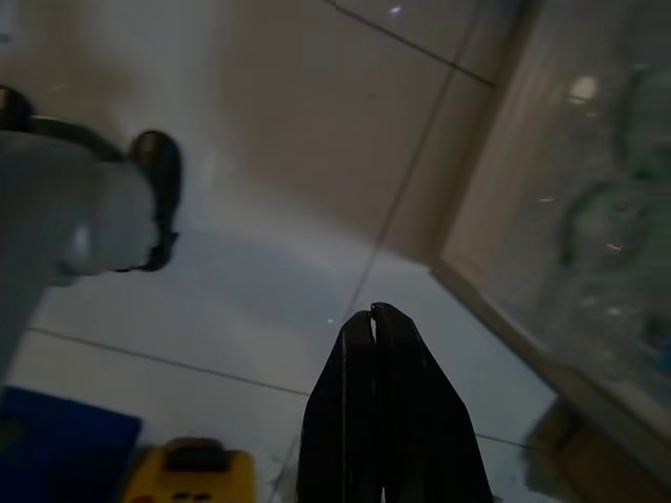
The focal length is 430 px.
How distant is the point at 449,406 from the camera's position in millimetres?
72

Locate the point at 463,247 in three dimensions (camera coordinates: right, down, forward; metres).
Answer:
(0.163, 0.004, 0.541)

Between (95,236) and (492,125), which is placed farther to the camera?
(492,125)

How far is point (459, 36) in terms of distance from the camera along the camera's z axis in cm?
61.6

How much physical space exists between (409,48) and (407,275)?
34.4 cm

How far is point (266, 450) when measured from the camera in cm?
76.1

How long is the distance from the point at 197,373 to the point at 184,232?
24.3 cm

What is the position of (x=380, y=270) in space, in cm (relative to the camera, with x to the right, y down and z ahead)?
(7.2, 4.2, 69.0)

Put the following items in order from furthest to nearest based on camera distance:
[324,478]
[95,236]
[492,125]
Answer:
1. [492,125]
2. [95,236]
3. [324,478]

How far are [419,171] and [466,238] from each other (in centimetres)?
15.5

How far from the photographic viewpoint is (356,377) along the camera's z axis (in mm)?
77

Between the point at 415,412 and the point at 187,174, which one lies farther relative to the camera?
the point at 187,174

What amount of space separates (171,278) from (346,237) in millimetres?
277

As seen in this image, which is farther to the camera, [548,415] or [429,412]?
[548,415]

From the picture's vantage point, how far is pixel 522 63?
0.518m

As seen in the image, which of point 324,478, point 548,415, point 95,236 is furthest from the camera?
point 548,415

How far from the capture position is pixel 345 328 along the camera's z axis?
0.309 feet

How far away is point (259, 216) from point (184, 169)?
0.126m

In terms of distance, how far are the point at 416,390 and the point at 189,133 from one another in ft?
1.939

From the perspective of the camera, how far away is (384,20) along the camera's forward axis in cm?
59.6

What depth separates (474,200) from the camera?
0.553 metres

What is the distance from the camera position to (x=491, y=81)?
24.96 inches

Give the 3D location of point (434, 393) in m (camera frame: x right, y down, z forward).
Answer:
(0.017, 0.026, 0.074)
